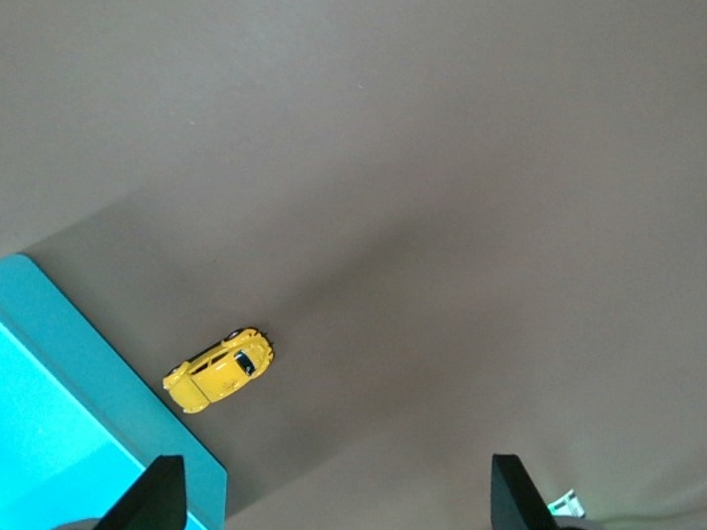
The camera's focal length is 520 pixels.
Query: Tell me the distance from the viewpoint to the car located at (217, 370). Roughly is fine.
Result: About 47 cm from the camera.
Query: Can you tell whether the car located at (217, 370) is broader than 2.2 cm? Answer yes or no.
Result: Yes
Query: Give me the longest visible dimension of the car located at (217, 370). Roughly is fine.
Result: I'd put the car located at (217, 370) at 10 cm.
